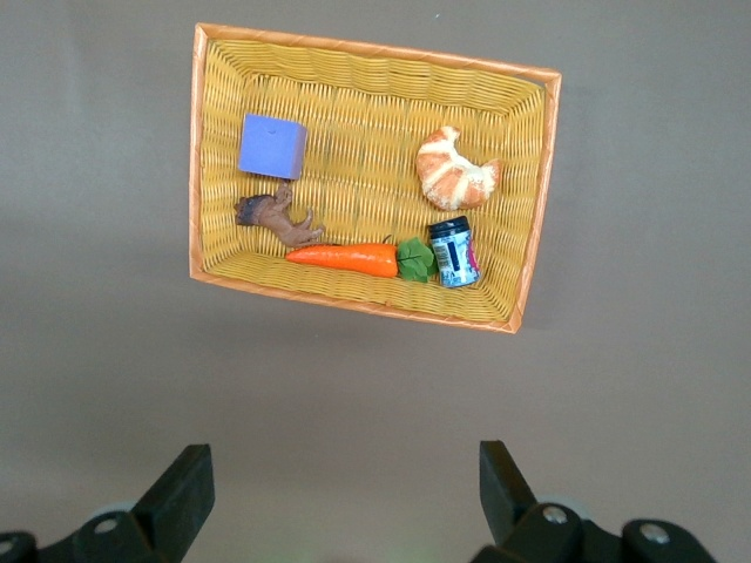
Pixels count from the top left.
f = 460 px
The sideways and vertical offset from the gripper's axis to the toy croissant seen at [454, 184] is 0.100 m right and 0.130 m up.
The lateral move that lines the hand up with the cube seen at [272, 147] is 0.104 m left.
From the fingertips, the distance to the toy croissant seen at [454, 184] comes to 0.401 m.
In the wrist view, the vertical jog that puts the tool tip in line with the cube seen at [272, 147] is 0.171 m up.
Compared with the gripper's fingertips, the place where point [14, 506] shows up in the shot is lower.
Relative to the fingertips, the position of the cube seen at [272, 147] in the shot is higher.
